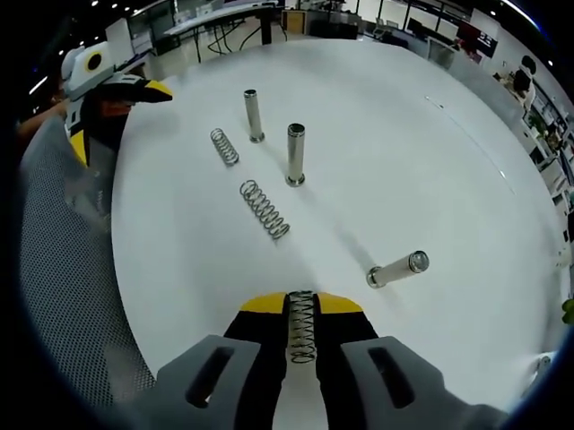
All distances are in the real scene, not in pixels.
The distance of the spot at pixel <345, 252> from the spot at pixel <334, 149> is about 10.5 cm.
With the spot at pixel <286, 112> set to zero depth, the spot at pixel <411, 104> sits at 3.5 cm.
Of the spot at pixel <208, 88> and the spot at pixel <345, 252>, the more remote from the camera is the spot at pixel <208, 88>.
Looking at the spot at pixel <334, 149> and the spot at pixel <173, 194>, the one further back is the spot at pixel <334, 149>.
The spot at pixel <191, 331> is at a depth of 10.4 cm.
